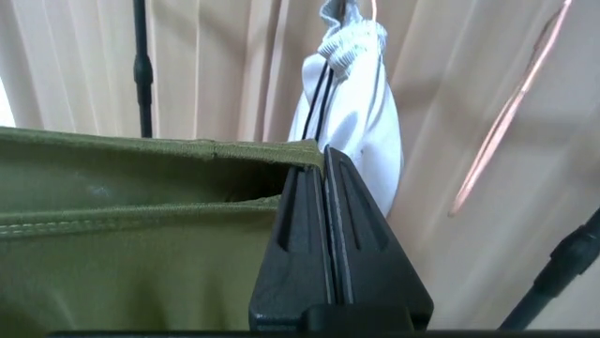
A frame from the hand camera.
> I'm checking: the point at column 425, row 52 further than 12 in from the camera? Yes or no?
Yes.
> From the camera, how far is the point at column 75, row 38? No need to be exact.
0.85 m.
